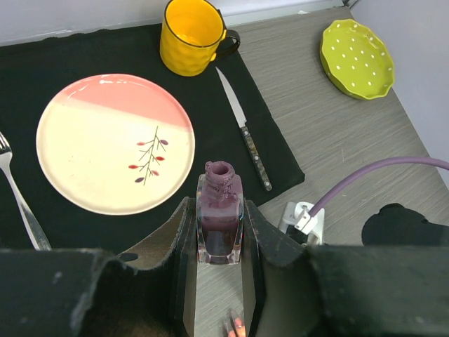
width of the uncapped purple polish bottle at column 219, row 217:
0.8 in
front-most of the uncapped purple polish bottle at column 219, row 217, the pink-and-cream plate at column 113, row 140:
the uncapped purple polish bottle
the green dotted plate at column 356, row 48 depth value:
24.3 in
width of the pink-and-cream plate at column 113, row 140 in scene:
8.3 in
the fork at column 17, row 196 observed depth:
13.2 in
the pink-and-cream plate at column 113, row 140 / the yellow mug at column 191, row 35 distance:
8.6 in
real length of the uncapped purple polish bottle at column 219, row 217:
1.9 in
